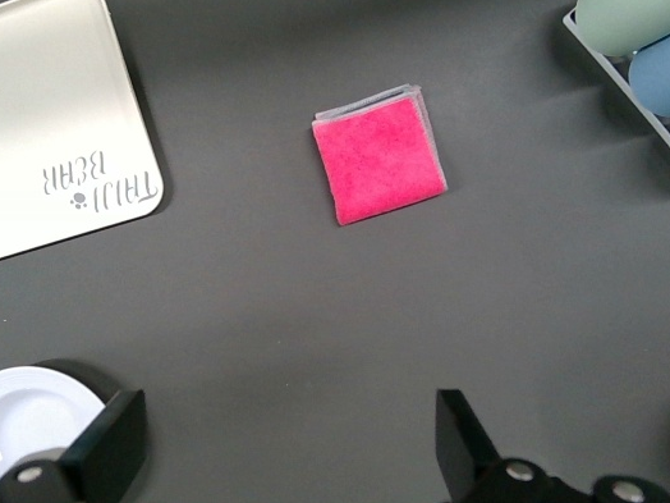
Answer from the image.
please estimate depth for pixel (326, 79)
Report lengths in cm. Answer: 52.7 cm.
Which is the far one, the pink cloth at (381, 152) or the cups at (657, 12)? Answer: The pink cloth.
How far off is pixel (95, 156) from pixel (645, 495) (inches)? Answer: 23.0 in.
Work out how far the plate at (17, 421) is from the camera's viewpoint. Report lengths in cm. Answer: 60.9 cm.
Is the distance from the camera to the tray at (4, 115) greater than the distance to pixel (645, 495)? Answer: Yep.
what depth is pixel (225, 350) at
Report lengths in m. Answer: 0.587 m.
